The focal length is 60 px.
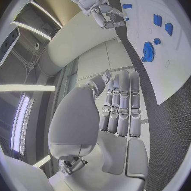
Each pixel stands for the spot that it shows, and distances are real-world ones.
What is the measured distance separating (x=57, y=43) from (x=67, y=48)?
26.2 cm

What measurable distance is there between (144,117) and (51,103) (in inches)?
77.29

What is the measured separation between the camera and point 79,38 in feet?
3.536

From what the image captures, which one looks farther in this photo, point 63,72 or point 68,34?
point 63,72

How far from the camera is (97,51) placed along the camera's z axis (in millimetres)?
1525

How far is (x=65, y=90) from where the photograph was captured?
1867 mm

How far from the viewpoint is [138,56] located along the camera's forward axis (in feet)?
0.785

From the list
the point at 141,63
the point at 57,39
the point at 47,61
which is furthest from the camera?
the point at 47,61

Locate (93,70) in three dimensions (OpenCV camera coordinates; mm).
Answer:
(-62, -479, 1362)

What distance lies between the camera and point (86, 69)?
1445mm

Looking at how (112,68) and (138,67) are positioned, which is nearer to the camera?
(138,67)

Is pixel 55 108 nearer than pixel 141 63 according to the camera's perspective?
No

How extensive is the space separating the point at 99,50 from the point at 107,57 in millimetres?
401

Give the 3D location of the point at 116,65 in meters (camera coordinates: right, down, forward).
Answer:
(0.446, -0.519, 1.173)

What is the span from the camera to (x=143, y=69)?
23.5 cm

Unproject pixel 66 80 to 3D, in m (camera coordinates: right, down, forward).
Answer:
(-1.068, -0.450, 2.009)

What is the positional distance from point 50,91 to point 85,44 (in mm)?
1406

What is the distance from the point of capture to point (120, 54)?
3.954ft

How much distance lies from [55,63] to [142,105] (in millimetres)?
2168

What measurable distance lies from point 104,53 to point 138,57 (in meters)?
1.370

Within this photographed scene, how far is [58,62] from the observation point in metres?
1.398

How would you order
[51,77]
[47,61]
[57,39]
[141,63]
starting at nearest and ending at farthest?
1. [141,63]
2. [57,39]
3. [47,61]
4. [51,77]

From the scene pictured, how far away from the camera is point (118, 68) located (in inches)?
44.63
